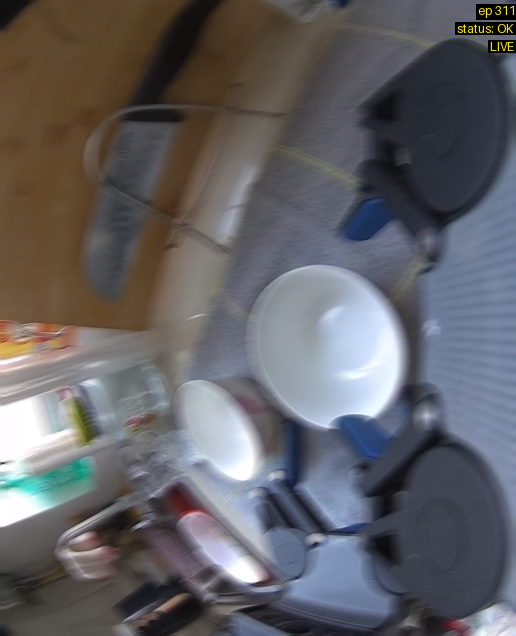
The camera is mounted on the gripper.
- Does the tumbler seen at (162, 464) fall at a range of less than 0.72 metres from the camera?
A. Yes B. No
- A.
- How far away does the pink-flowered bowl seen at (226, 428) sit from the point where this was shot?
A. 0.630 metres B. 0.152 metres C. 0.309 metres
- C.
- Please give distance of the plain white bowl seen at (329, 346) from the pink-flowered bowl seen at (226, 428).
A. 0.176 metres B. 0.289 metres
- A.
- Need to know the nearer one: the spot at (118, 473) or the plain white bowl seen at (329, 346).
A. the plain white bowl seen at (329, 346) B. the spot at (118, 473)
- A.
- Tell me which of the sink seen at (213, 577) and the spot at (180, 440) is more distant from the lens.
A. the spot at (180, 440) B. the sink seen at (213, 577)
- B.
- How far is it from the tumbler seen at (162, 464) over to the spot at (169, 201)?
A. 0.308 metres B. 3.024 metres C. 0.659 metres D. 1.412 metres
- A.
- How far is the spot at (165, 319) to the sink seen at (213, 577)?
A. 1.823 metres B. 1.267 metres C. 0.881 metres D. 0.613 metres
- C.
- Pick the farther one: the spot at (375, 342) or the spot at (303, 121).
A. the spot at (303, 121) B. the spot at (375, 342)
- A.
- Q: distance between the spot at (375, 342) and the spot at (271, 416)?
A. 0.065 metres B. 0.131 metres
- B.
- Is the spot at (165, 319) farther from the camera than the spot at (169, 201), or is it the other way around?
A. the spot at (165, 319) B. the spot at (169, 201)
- A.
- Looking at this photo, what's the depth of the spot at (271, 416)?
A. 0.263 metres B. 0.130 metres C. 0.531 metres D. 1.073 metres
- A.
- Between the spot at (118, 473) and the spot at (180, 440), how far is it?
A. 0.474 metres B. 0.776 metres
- A.
